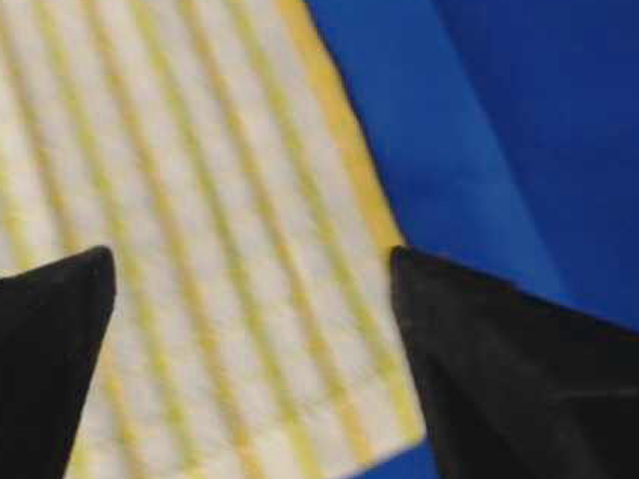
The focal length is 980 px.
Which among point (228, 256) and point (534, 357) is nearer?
point (534, 357)

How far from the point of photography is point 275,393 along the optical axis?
10.13 inches

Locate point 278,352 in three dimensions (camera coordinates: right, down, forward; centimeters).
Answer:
(-1.1, 3.0, 26.0)

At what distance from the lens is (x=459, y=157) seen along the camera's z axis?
27.5cm

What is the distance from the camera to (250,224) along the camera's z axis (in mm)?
270

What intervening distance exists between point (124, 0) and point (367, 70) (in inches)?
2.95

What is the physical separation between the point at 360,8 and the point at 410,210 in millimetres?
64

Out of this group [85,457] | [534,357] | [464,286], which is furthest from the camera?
[85,457]

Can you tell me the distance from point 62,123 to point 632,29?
16.5cm

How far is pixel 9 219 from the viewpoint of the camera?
26.8cm

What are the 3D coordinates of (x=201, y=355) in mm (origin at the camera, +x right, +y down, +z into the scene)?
(-31, 31, 260)

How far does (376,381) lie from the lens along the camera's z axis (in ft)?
0.848

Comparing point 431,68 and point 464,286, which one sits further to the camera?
point 431,68

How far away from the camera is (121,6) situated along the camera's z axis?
28.7 cm

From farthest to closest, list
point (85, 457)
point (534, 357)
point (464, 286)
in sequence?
point (85, 457), point (464, 286), point (534, 357)

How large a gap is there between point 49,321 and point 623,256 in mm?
186

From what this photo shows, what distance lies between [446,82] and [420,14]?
2.3cm

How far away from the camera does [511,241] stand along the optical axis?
0.879 ft

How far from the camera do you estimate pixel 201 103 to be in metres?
0.279

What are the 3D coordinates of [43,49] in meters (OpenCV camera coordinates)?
(-0.081, -0.056, 0.283)

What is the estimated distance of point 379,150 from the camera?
275 millimetres

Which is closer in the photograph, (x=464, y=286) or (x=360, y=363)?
(x=464, y=286)
